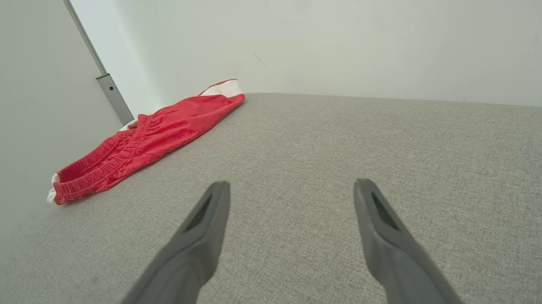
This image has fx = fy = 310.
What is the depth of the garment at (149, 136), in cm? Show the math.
Actual size ≈ 31.7 cm
Edge pixels: (48, 195), (238, 85)
Size in pixels = √((238 − 48)² + (195 − 85)²) = 220 px
Distance from the camera = focal length × actual size ÷ size in pixels = 310 × 31.7 ÷ 220 = 44.7 cm
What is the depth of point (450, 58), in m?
0.50
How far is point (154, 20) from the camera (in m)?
0.89
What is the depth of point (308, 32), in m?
0.63
